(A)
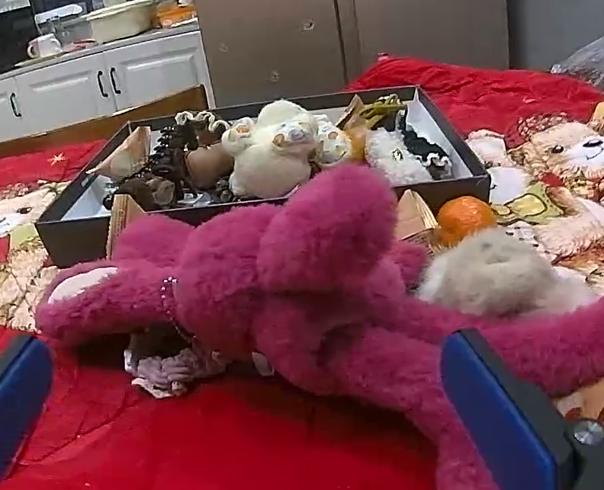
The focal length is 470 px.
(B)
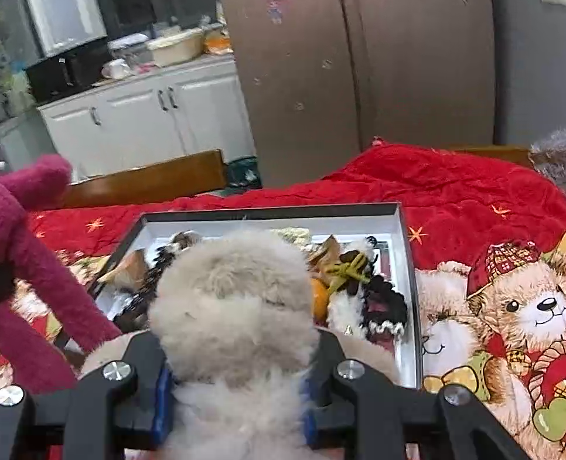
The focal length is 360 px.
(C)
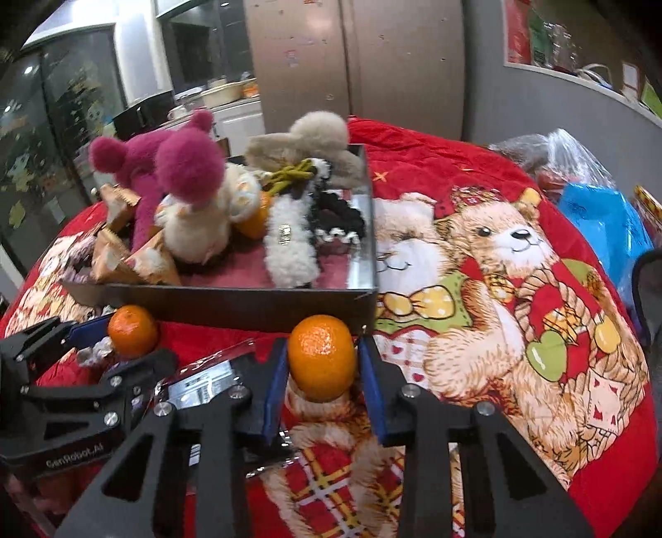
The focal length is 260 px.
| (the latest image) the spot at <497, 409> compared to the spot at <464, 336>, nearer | spot at <497, 409> |
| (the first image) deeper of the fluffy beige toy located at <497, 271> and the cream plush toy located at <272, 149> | cream plush toy |
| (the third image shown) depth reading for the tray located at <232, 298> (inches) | 5.0 |
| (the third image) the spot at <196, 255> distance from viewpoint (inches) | 6.3 |
